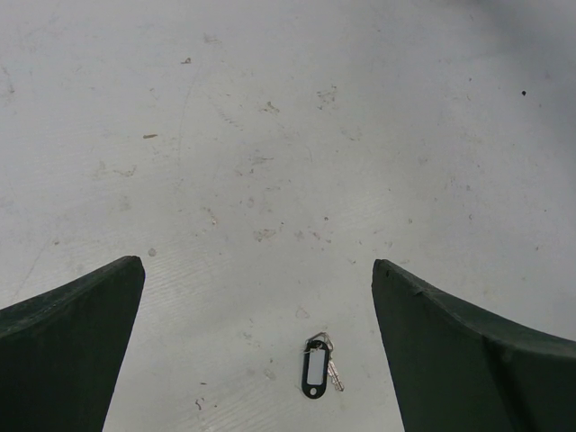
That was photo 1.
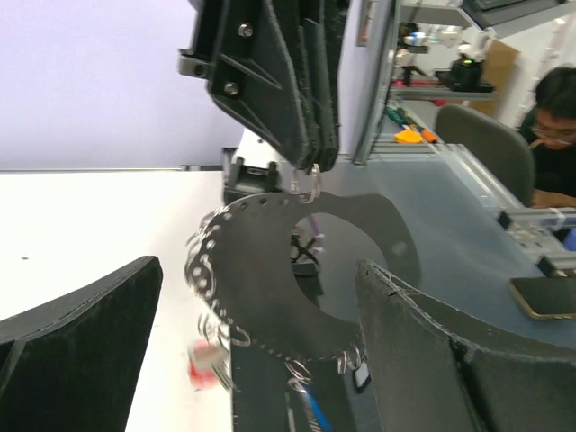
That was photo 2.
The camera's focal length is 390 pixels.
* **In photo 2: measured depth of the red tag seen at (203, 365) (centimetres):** 46
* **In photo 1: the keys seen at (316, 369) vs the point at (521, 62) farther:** point at (521, 62)
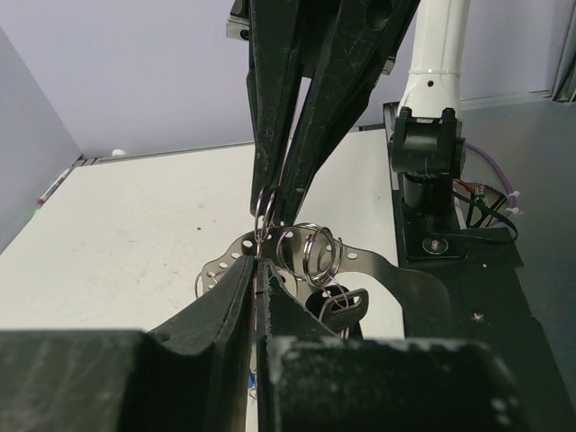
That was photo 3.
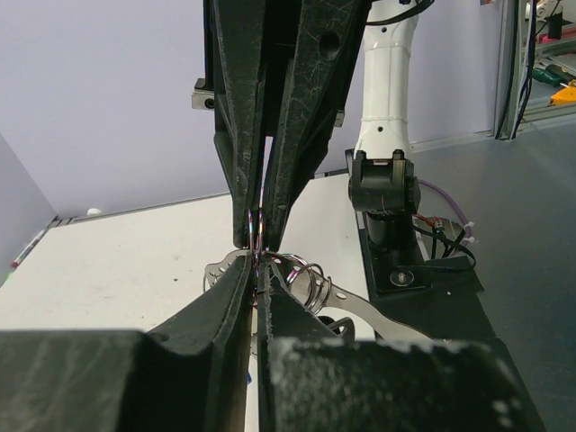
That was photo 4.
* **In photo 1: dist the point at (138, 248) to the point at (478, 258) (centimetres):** 35
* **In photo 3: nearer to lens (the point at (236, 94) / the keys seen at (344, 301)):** keys seen at (344, 301)
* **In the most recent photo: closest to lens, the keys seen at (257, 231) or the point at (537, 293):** keys seen at (257, 231)
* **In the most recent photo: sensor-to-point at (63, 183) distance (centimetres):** 92
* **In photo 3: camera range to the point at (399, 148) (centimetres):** 46
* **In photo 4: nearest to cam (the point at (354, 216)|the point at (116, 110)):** point at (354, 216)
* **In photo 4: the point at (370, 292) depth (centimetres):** 52
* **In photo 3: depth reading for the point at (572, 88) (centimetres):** 67
